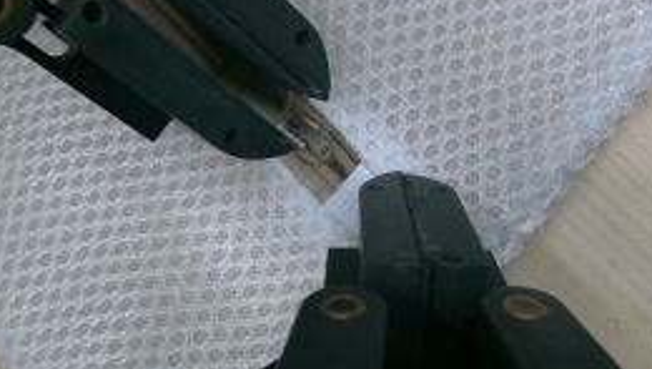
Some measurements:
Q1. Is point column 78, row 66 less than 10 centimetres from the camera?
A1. yes

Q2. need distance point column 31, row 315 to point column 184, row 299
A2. 3.6 centimetres

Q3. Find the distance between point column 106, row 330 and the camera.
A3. 11.9 centimetres

